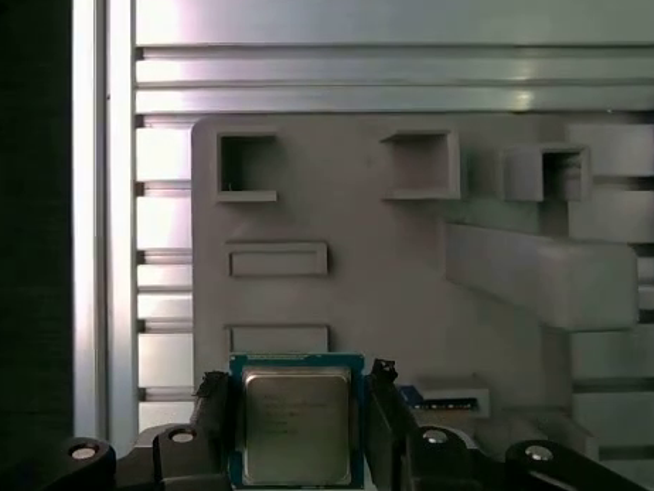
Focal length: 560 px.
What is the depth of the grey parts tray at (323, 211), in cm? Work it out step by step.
Physical size ≈ 15.2 cm
Edges: (414, 115), (414, 378)
Size in the image = 378 - 115 = 263 px
Depth = focal length × physical size / size in the image = 560 × 15.2 / 263 = 32.4 cm
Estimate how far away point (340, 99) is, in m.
0.33
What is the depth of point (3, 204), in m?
1.17
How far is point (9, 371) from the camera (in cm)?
117.0
